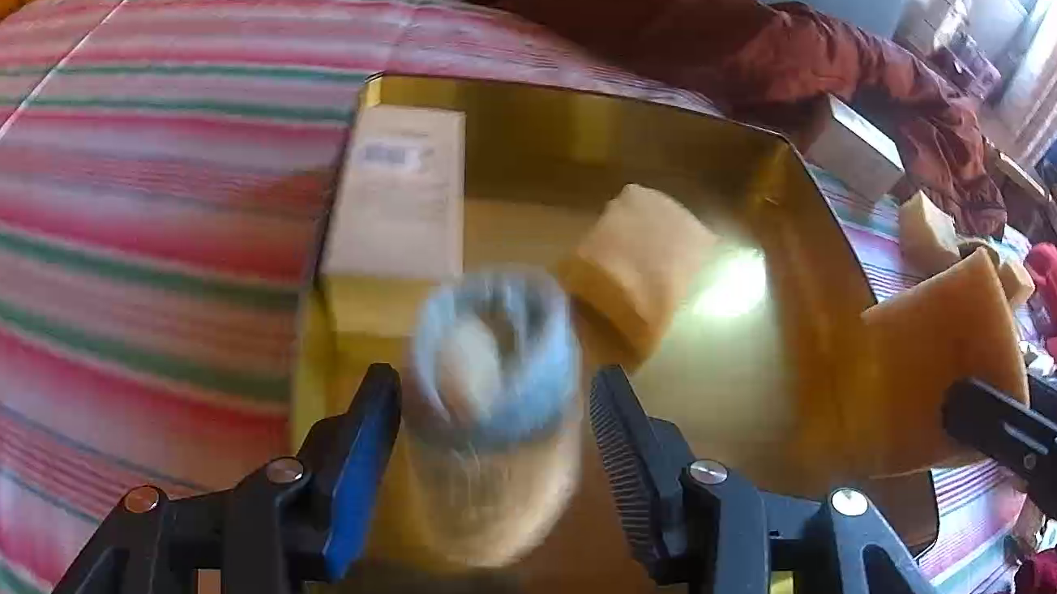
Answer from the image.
<question>Which of the two, the pale sponge at (648, 249) or the box at (845, 143), is further from the camera?</question>
<answer>I think the box.</answer>
<question>Estimate the pale sponge at (648, 249)'s real width, not how big it looks in the image. I need it in cm.</question>
<answer>I'd put it at 5.5cm.</answer>
